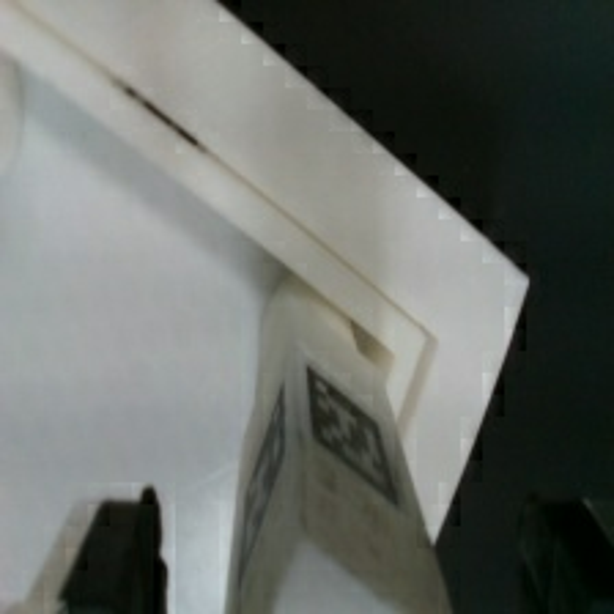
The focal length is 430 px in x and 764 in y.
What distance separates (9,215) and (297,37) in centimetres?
9.6

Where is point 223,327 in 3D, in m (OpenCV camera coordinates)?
(-0.030, 0.005, 0.149)

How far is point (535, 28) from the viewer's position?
0.462ft

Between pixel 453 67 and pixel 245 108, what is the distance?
0.071 metres

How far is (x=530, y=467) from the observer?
168 millimetres

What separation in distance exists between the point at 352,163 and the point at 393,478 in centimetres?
4.9

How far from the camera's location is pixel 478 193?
14.8 centimetres

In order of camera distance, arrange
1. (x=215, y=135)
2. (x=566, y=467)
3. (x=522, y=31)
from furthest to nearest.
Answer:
(x=566, y=467) > (x=522, y=31) > (x=215, y=135)

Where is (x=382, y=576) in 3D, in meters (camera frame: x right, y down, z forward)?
(0.011, 0.024, 0.067)

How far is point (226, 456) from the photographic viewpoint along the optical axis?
157 mm

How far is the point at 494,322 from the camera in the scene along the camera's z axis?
12.7 cm

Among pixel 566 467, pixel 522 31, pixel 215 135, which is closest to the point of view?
pixel 215 135

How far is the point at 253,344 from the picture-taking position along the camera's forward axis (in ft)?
0.494

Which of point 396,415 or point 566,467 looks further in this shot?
point 566,467

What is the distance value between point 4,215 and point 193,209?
0.059 metres

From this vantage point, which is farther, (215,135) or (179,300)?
(179,300)

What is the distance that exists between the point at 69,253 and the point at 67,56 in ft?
0.147

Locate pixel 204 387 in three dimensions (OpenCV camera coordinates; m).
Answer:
(-0.038, 0.017, 0.152)

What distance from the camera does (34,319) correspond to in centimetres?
14.4

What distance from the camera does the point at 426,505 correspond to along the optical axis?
0.134 m

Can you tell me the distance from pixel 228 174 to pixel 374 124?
0.171ft

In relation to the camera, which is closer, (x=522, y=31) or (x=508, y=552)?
(x=522, y=31)

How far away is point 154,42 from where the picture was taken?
10.8cm
